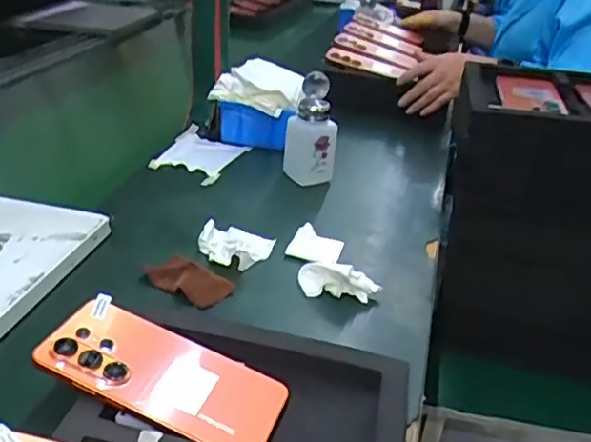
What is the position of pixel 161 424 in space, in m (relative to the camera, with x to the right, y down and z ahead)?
(-0.088, 0.133, 0.395)

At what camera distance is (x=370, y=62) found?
104.0 centimetres

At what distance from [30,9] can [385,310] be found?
4.120 feet

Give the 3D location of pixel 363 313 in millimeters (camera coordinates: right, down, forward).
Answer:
(64, 88, 571)

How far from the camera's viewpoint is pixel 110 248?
2.031 feet

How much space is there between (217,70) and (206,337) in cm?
48.0

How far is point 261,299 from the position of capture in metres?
0.581

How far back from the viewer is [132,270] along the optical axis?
0.592m

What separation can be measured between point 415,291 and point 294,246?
0.135m

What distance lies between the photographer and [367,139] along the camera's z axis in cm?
91.6

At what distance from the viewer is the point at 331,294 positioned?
1.899 feet

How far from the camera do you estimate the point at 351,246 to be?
65.9cm

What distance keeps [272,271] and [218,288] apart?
68mm

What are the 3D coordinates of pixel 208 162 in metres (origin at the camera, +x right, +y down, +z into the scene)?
(-0.113, -0.076, 0.780)

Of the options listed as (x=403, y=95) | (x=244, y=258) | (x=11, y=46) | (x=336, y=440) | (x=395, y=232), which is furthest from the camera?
(x=11, y=46)

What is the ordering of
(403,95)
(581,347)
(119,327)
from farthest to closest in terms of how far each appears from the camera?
(403,95) > (581,347) > (119,327)

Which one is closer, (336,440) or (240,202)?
(336,440)

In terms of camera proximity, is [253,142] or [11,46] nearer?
[253,142]

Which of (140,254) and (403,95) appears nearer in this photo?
(140,254)

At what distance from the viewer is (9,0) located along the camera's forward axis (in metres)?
1.387

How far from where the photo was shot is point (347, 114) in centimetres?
103.9

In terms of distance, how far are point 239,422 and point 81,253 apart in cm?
26.7

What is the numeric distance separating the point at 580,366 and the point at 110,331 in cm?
69.1
